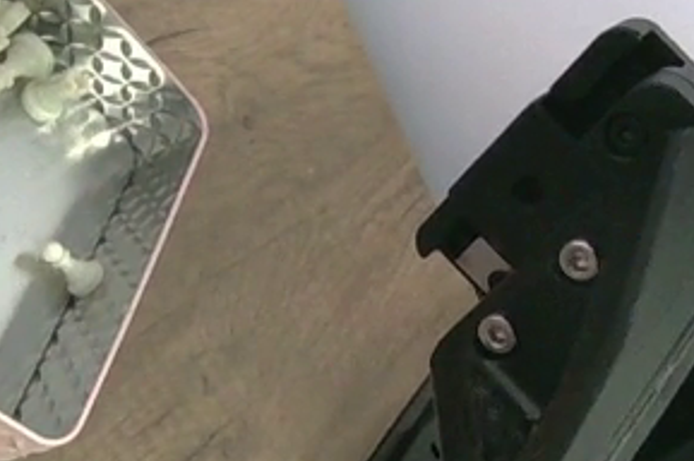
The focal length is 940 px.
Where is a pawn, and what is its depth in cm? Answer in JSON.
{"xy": [82, 274], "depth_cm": 36.2}
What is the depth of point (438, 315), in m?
0.64
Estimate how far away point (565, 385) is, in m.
0.12
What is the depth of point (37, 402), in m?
0.34
